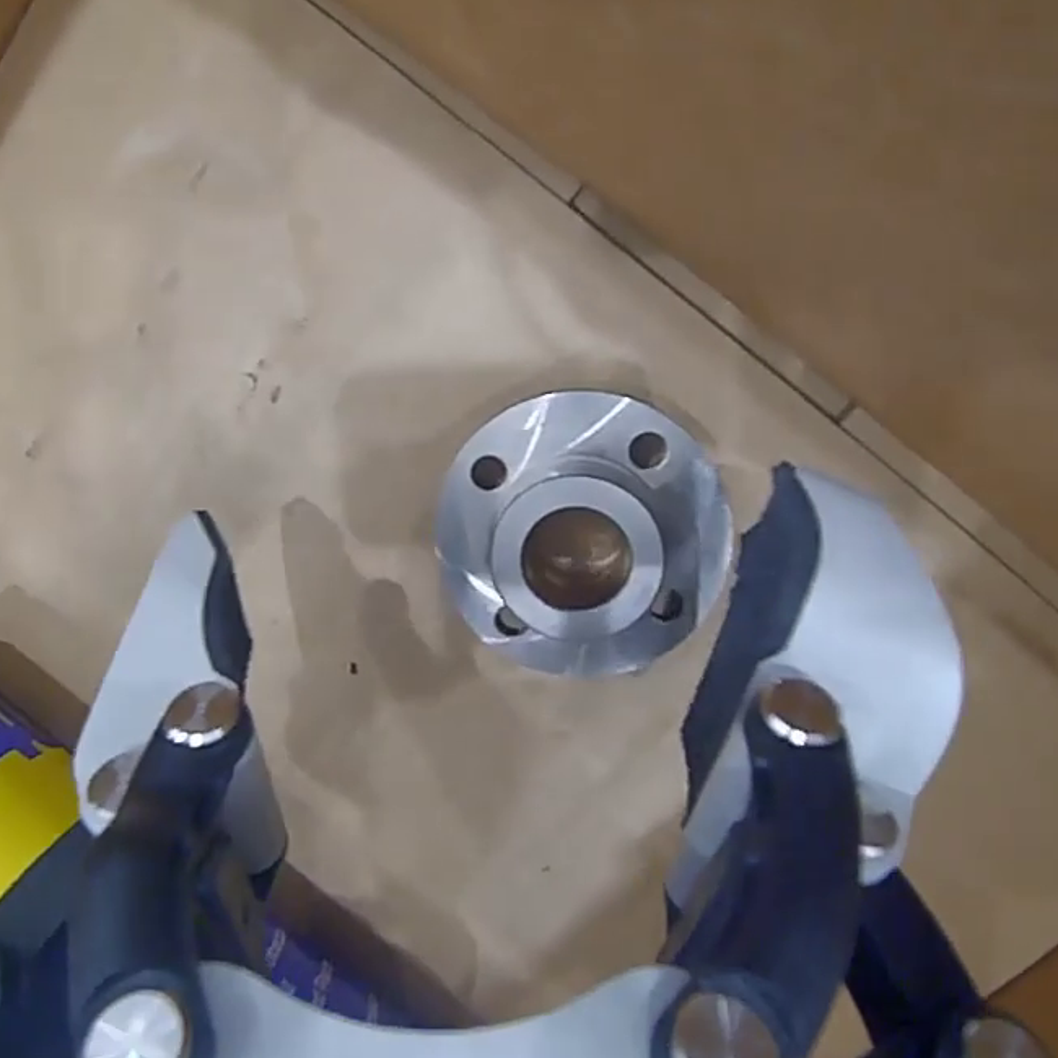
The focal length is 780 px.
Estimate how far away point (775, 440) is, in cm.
13.7
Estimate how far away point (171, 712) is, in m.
0.09
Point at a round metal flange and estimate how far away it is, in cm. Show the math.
Pixel: (581, 549)
Edge pixels: (585, 391), (585, 676)
Span in the image = 676 - 391 = 285 px
Real span ≈ 5.3 cm
Depth = focal length × real span / span in the image = 780 × 5.3 / 285 = 14.5 cm
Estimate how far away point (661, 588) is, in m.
0.14
